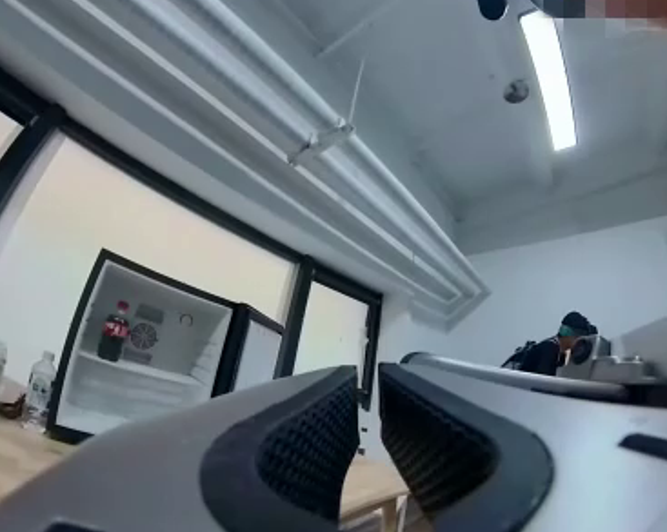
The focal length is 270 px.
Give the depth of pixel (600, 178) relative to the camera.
The depth is 2.13 metres.
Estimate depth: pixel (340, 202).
Depth: 1.65 metres.
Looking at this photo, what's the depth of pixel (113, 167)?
Estimated at 1.14 metres.
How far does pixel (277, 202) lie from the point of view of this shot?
Depth: 1.47 metres.
